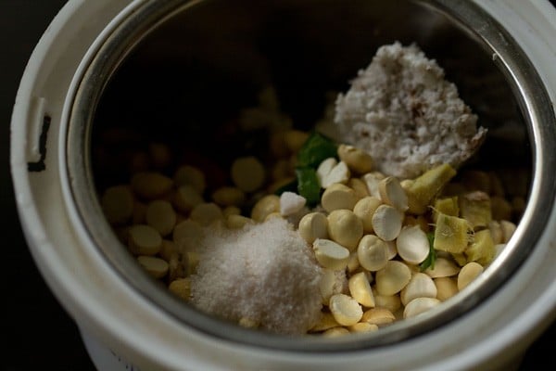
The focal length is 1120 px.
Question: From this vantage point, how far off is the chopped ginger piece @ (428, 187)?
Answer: 23.9 cm.

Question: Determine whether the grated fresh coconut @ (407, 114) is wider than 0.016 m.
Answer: Yes

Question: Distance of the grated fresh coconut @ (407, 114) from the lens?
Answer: Approximately 24.9 cm.

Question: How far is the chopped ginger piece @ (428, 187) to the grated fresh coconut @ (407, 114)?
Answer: That's roughly 1.9 cm.

